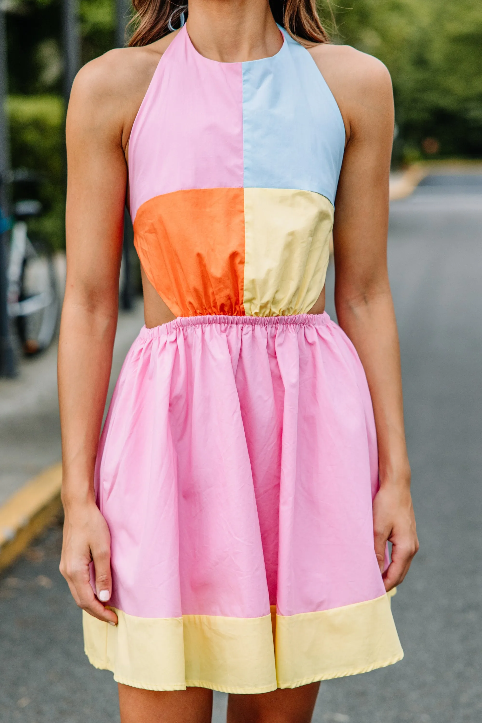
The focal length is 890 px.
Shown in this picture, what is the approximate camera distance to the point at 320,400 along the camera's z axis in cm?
149

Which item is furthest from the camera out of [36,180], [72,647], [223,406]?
[36,180]

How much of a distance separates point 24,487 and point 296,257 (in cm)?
323

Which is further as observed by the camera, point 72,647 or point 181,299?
point 72,647

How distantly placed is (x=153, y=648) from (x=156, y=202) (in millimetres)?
702

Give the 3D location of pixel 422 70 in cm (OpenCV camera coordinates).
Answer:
(1155, -1858, 5647)

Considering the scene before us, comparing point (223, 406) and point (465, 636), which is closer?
point (223, 406)

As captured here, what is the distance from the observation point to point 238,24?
1.47 meters

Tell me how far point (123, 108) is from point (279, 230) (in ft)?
1.04

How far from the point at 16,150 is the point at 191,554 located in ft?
43.4

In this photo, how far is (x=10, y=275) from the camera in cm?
671

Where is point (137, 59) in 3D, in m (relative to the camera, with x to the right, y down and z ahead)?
(-0.17, -0.49, 1.44)

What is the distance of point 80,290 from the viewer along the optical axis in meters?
1.49

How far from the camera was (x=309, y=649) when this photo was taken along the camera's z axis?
4.80ft

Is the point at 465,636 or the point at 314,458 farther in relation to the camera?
the point at 465,636

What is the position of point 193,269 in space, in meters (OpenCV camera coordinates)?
(-0.08, -0.15, 1.42)

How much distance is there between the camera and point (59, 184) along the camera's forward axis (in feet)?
46.5

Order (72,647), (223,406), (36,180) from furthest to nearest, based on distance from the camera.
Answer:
(36,180) > (72,647) > (223,406)

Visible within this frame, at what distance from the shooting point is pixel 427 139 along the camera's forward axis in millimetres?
57562

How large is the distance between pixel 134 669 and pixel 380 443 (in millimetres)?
572

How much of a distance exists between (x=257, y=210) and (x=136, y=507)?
516mm

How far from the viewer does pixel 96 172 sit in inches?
56.4

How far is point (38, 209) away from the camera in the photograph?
725 centimetres
